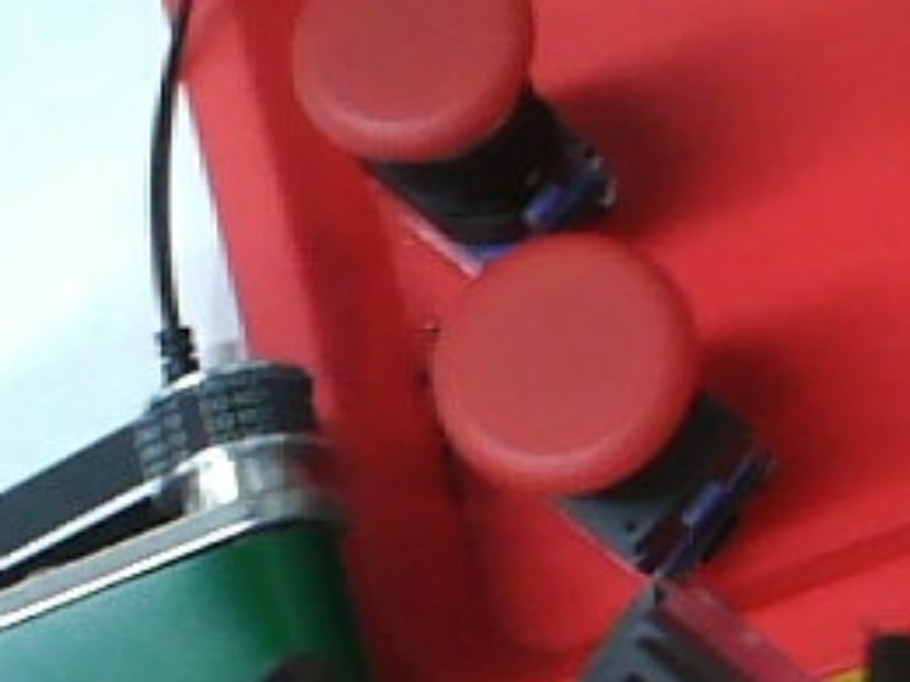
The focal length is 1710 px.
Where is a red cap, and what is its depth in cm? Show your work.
Position in the image: (414, 36)
Edges: (295, 45), (530, 45)
Apparent span = 530 - 295 = 235 px
Actual span ~ 3.7 cm
Depth = focal length * actual span / apparent span = 1710 * 3.7 / 235 = 26.9 cm
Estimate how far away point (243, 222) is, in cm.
30.8
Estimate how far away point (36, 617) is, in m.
0.25
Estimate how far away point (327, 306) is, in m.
0.30
